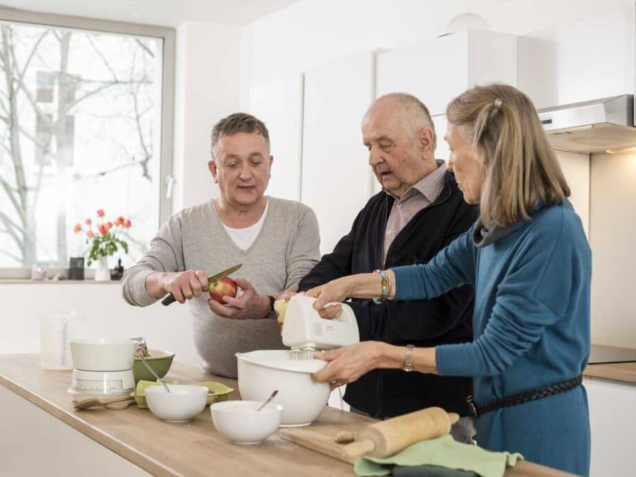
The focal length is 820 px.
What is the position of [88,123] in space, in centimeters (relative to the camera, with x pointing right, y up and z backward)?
(-155, 78, -553)

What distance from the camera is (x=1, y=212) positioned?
526 centimetres

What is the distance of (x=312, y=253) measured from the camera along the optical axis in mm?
2516

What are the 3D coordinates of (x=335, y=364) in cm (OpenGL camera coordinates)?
(3, -24, -157)

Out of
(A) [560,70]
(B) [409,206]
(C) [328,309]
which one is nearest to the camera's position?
(C) [328,309]

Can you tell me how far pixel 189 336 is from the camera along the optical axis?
5.34m

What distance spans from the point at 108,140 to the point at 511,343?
15.0ft

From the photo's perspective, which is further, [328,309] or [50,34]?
[50,34]

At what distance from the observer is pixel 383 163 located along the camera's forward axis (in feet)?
7.08

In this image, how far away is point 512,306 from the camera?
4.89 feet

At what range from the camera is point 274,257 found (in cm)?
247

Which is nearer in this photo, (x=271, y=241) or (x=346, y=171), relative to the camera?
(x=271, y=241)

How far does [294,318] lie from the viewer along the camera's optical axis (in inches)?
67.4

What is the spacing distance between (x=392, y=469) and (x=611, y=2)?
2.21 m

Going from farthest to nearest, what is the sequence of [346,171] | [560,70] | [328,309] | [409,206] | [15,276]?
1. [15,276]
2. [346,171]
3. [560,70]
4. [409,206]
5. [328,309]

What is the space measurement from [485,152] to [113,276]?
13.7ft

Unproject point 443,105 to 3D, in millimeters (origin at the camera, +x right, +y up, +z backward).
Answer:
(468, 494, -3037)

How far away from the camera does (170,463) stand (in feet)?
4.46

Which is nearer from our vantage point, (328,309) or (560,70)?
(328,309)

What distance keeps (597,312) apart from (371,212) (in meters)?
1.38

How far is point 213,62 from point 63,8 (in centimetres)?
101

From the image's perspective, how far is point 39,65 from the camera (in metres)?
5.38

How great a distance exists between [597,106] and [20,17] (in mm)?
3977
